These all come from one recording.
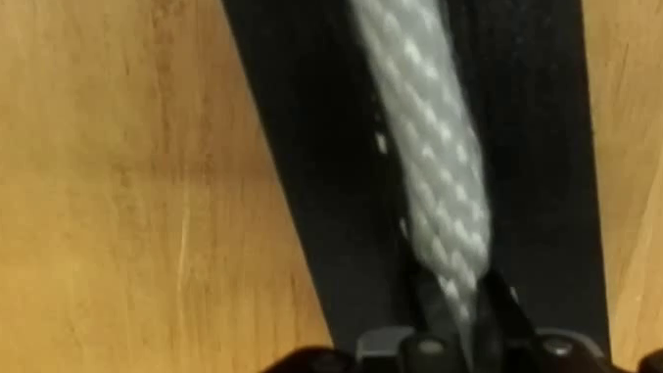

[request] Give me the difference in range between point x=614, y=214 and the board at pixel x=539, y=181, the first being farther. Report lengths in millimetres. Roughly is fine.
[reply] About 69 mm
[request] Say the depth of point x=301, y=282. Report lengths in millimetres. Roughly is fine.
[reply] About 232 mm
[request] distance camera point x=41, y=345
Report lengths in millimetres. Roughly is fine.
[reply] About 233 mm
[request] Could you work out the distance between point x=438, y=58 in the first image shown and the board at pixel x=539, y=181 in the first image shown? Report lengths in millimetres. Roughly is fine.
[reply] About 43 mm
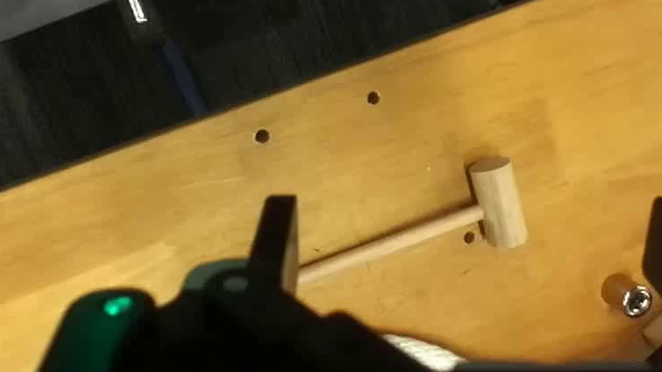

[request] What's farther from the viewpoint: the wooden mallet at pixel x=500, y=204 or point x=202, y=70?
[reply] Point x=202, y=70
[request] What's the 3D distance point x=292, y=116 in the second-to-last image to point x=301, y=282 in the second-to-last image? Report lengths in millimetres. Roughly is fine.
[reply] About 94 mm
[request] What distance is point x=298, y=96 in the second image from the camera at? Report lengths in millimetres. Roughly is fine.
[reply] About 433 mm
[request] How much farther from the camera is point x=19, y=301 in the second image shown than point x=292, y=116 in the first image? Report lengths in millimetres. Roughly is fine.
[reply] 275 mm
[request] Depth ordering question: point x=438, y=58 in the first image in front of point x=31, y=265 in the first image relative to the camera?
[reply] Yes
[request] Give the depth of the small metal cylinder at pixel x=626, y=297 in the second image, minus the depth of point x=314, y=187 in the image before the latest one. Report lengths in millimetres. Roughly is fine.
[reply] 345 mm
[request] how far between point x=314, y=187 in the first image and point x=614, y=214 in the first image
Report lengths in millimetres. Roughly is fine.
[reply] About 123 mm
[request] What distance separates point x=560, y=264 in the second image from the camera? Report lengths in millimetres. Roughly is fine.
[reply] About 508 mm
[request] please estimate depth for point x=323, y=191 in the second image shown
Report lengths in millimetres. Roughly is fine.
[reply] About 452 mm
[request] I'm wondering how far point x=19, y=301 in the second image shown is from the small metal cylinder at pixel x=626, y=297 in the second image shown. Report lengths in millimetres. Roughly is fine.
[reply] About 431 mm
